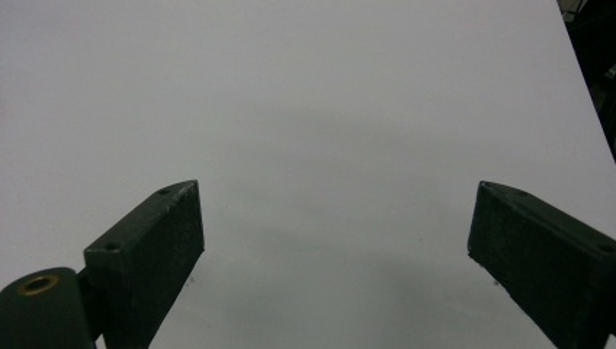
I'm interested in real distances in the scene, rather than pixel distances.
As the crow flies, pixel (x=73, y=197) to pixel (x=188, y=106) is 6.7 centimeters.
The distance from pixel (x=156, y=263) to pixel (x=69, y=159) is 11.2 centimeters.
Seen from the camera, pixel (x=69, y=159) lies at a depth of 14.6 centimeters.
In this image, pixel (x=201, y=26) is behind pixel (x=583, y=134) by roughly 3.5 centimeters.
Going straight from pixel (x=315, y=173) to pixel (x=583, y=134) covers 14.8 centimeters.
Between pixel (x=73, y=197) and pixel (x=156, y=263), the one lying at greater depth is pixel (x=73, y=197).
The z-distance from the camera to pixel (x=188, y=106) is 16.6 centimeters.
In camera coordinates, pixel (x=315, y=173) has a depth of 14.8 centimeters.
